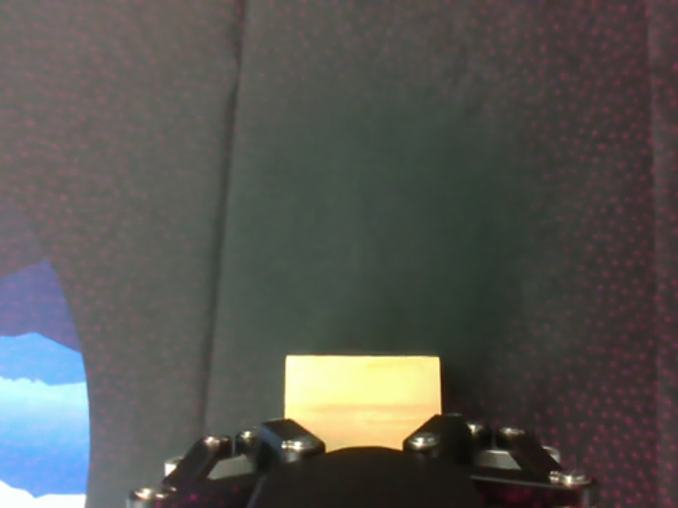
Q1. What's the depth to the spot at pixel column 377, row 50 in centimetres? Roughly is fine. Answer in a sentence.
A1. The spot at pixel column 377, row 50 has a depth from the camera of 33 cm.

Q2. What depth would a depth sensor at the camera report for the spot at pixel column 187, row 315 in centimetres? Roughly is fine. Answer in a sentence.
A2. The depth at the spot at pixel column 187, row 315 is 32 cm.

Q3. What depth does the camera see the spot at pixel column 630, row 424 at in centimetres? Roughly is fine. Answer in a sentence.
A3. The image puts the spot at pixel column 630, row 424 at a depth of 29 cm.

